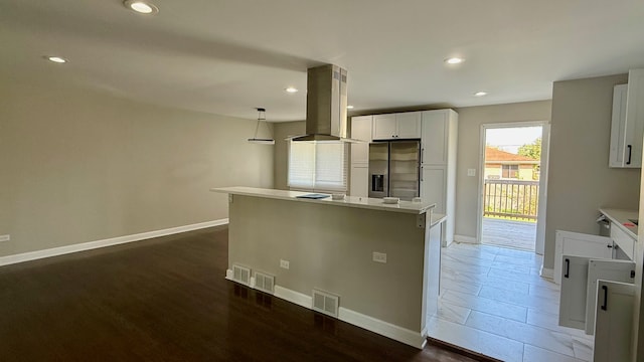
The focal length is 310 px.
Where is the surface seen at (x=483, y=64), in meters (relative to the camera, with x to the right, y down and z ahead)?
(1.64, -1.18, 3.11)

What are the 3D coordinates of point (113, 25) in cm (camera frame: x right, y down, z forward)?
(-158, -118, 232)

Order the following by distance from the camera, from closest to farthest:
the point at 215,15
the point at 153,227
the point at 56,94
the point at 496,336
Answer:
the point at 215,15
the point at 496,336
the point at 56,94
the point at 153,227

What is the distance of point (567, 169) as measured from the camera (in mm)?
3717

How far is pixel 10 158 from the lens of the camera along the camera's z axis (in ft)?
13.5

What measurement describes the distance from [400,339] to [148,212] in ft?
16.5

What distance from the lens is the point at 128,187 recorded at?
536 cm

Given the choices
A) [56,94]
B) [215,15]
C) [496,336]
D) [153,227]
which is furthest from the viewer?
[153,227]

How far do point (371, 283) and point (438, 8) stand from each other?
2.20 meters

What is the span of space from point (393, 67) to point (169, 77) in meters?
2.70

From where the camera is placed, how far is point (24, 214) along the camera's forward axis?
4.28 m

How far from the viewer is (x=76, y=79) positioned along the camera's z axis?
397 centimetres

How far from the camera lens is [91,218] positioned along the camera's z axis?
4.93 metres

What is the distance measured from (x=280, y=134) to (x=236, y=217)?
4.58m

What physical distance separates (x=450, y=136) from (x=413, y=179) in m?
0.95

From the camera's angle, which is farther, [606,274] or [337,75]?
[337,75]

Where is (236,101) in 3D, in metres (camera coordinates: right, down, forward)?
(-1.44, -1.36, 5.18)

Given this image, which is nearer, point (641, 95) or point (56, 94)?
point (641, 95)

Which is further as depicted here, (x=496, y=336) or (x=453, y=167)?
(x=453, y=167)

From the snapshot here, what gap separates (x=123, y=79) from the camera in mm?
3918

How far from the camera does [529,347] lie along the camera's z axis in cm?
245

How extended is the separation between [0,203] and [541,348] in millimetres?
6346

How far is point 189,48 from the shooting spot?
9.14 feet
